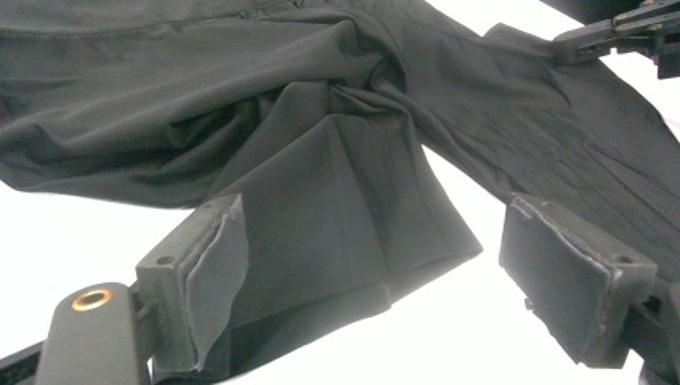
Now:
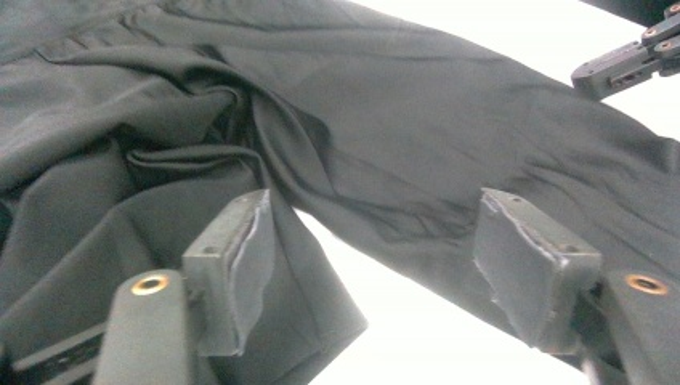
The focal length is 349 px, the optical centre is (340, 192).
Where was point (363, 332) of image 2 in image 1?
[479, 254]
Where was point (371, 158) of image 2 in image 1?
[482, 141]
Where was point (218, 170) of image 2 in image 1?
[379, 119]
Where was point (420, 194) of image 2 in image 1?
[521, 175]
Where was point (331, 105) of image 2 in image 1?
[451, 97]
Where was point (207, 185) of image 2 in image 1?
[373, 126]
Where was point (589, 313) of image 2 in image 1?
on the gripper
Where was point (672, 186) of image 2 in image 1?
out of view
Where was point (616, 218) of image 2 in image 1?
out of view
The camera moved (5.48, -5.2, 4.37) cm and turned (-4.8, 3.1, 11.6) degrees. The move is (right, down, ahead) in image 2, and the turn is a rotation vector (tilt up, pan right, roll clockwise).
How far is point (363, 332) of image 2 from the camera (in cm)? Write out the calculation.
Match in image 1: (479, 254)
Lens distortion: small
With the camera's turn undone = (479, 254) rotated by (4.8, -3.1, -11.6) degrees = (463, 197)
Shift in y = 197 - 332 = -135 px
Pixels from centre = 197 - 192 = 5 px
Depth = (focal length * move down - pixels from centre * move ahead) / shift = (349 * (-5.2) - 5 * 4.37) / (-135) = (-1814.8 - 21.85) / (-135) = -1836.65 / (-135) = 13.6 cm
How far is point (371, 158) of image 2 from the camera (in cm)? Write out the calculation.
Match in image 1: (482, 141)
Lens distortion: small
With the camera's turn undone = (482, 141) rotated by (4.8, -3.1, -11.6) degrees = (447, 86)
Shift in x = 447 - 371 = 76 px
Pixels from centre = 447 - 340 = 107 px
Depth = (focal length * move right - pixels from centre * move ahead) / shift = (349 * 5.48 - 107 * 4.37) / 76 = (1912.52 - 467.59) / 76 = 1444.93 / 76 = 19.0 cm
